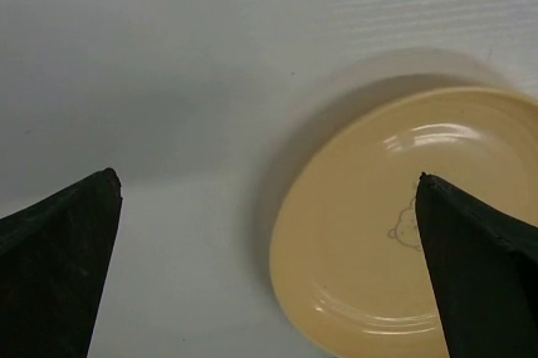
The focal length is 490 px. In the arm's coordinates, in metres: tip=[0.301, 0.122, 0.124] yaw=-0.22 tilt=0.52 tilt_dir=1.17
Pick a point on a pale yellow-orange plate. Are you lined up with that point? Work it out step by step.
Pale yellow-orange plate: at (352, 284)
Where the gripper would land: (257, 82)
Offset right in the image ≈ 0.056 m
Offset up in the image ≈ -0.139 m
Image right, in the arm's axes = (cos(yaw), sin(yaw)) = (cos(-0.22), sin(-0.22)) = (0.976, -0.218)
Image up, in the arm's axes = (-sin(yaw), cos(yaw)) = (0.218, 0.976)
Move = offset right × image right + offset up × image up = 0.056 × (0.976, -0.218) + (-0.139) × (0.218, 0.976) = (0.024, -0.148) m
New position = tip + move = (0.301, 0.122) + (0.024, -0.148) = (0.325, -0.026) m
Length of the move = √(0.024² + (-0.148)²) = 0.150 m
Lined up (within 0.02 m)? 0.150 ≥ 0.02, so no
